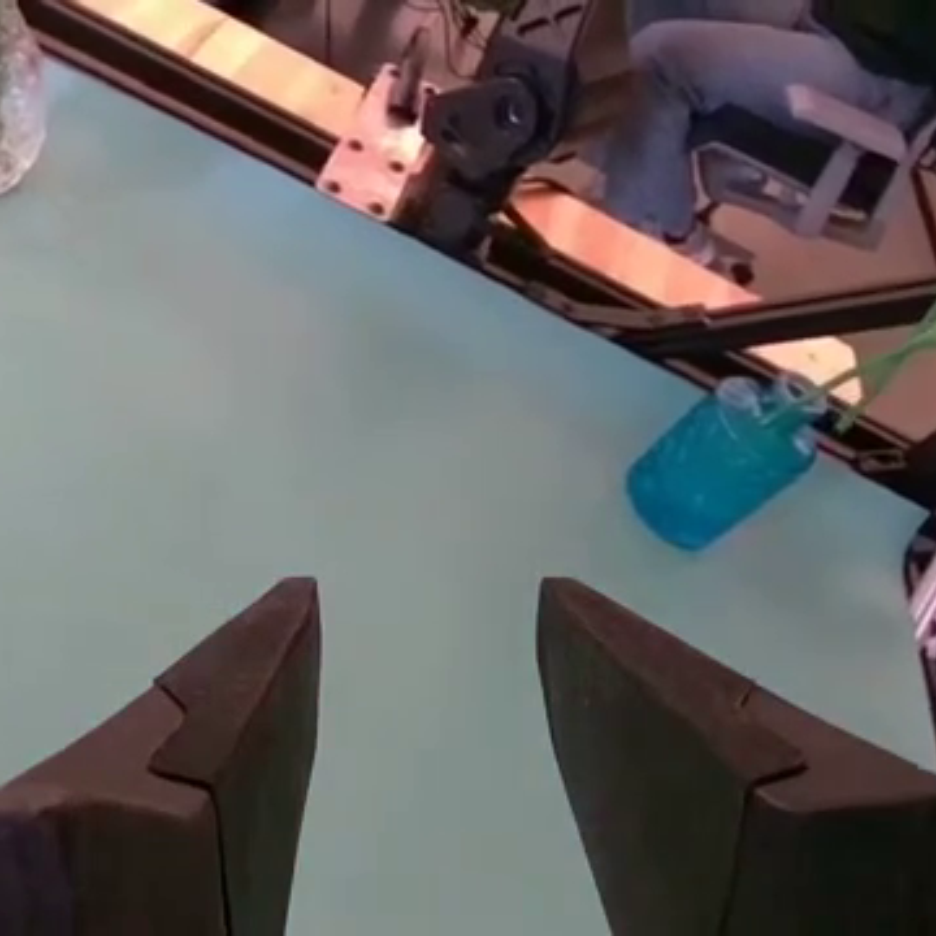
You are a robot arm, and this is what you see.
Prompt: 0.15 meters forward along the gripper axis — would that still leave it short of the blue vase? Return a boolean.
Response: True

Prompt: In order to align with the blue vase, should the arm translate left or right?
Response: right

